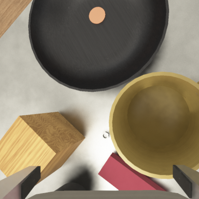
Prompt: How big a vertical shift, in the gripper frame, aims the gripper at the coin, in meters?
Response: Up by 0.171 meters.

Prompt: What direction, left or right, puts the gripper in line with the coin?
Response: Left.

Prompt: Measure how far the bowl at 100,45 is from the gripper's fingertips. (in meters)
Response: 0.182 meters.

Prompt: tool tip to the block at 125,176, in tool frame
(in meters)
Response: Right by 0.024 meters, down by 0.047 meters, forward by 0.097 meters.

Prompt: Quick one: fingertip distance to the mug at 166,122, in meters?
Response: 0.130 meters.

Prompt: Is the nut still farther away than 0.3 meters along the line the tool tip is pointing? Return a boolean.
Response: False

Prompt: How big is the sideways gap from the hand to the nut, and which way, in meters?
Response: Left by 0.004 meters.

